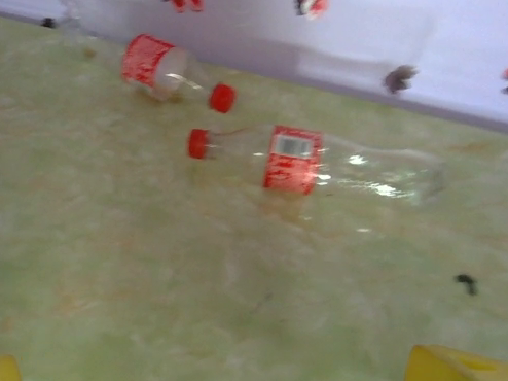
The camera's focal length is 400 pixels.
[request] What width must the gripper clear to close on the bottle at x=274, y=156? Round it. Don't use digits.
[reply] Six centimetres
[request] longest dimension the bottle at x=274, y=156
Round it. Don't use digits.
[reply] Twenty-five centimetres
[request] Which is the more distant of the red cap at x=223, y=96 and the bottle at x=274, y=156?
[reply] The red cap
